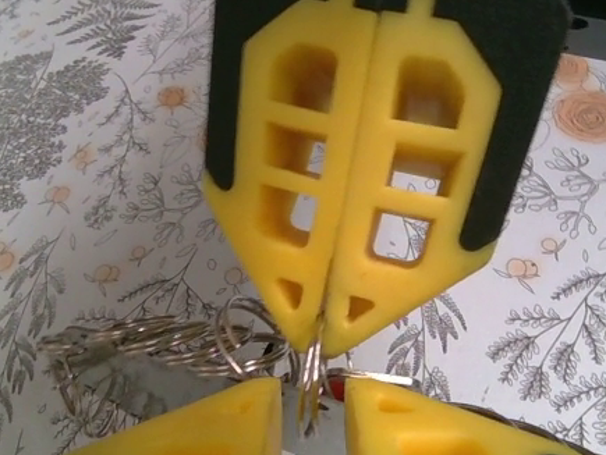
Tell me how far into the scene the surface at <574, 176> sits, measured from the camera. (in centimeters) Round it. Roughly 27 cm
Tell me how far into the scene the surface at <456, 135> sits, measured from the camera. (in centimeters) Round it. Roughly 8 cm
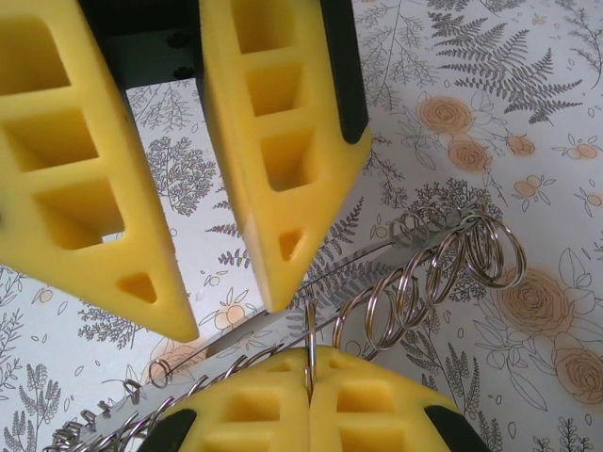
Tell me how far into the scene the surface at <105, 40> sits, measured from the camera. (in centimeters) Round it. Roughly 9 cm
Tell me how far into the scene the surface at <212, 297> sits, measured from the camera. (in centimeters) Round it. Roughly 21 cm
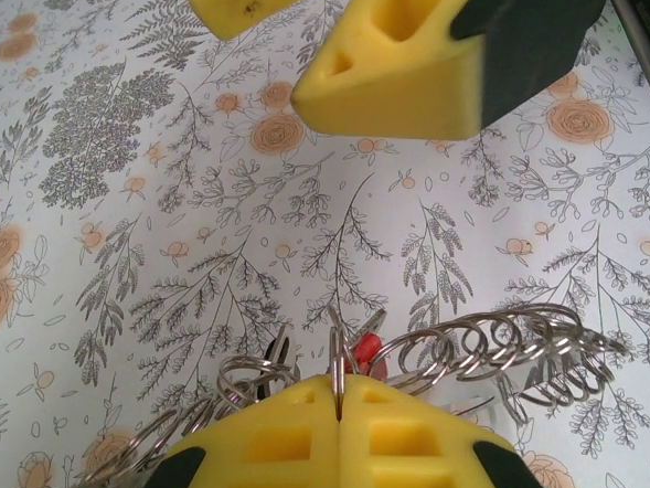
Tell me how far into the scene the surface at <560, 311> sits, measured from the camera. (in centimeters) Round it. Roughly 21 cm
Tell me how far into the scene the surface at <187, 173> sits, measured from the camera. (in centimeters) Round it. Roughly 30 cm
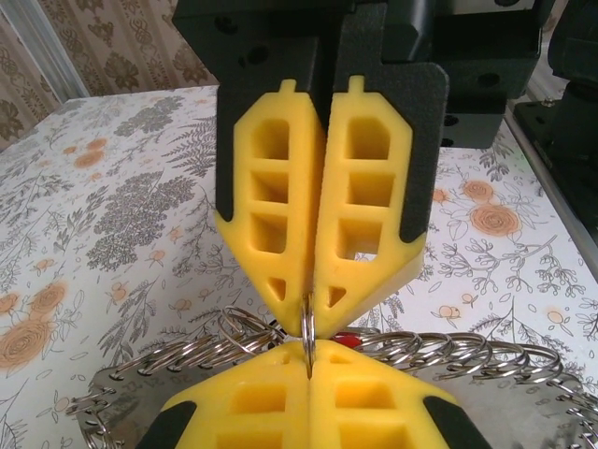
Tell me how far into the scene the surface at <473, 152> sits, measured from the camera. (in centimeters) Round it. Roughly 38 cm
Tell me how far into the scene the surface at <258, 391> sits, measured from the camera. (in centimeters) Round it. Roughly 7 cm
